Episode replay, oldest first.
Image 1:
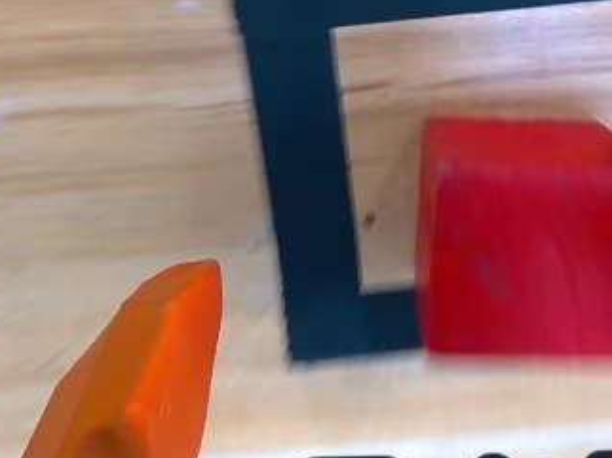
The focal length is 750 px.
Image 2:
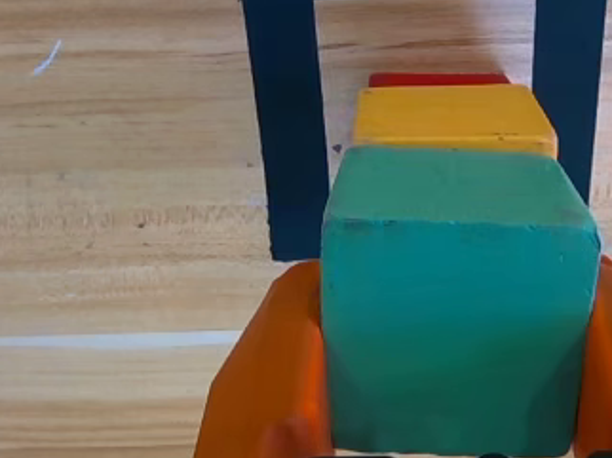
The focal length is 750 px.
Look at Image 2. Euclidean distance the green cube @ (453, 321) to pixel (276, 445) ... 1.3 inches
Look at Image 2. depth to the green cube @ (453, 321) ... 4.4 inches
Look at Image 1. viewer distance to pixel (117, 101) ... 6.7 inches
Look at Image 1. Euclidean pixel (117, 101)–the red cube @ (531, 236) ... 3.8 inches
